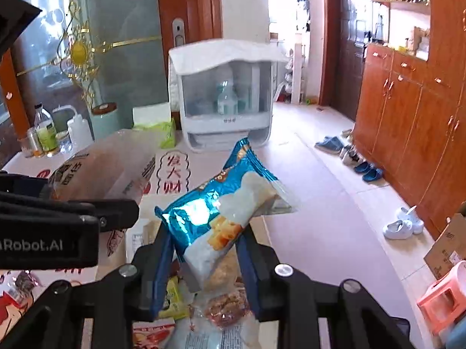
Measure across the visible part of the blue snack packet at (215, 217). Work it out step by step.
True size ≈ 6.0 cm
Edges: (176, 249), (270, 173)
Size in the image = √((270 − 176)² + (249 − 173)²) = 121 px
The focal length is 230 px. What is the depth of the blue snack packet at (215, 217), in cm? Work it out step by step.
Depth = focal length × true size / size in the image = 230 × 6.0 / 121 = 11.4 cm
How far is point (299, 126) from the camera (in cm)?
241.2
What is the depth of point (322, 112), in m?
2.752
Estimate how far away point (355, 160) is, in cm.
174.3
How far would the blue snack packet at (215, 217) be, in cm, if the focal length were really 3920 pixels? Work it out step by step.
Depth = focal length × true size / size in the image = 3920 × 6.0 / 121 = 194.4 cm
